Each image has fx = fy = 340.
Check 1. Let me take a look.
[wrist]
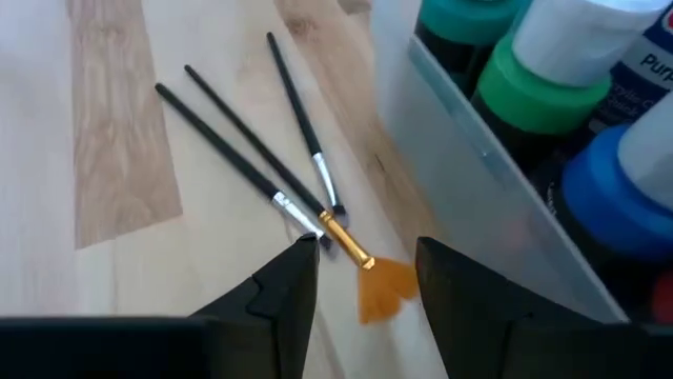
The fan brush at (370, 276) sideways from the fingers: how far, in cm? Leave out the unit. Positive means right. 0.4
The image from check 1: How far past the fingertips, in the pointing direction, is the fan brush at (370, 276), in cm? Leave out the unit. 2.7
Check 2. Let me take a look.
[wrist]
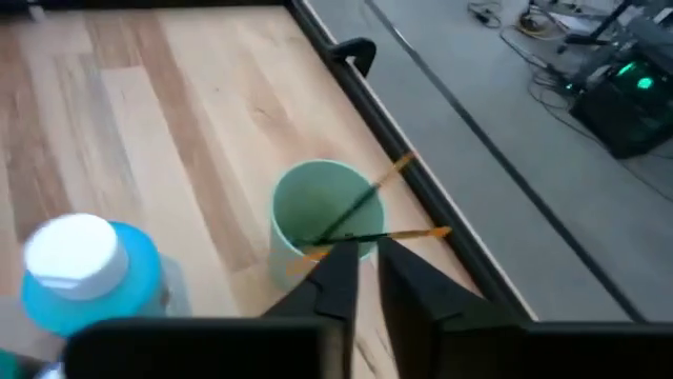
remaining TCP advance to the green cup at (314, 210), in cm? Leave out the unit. 16.3
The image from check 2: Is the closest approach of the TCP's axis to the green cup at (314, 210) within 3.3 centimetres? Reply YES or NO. NO.
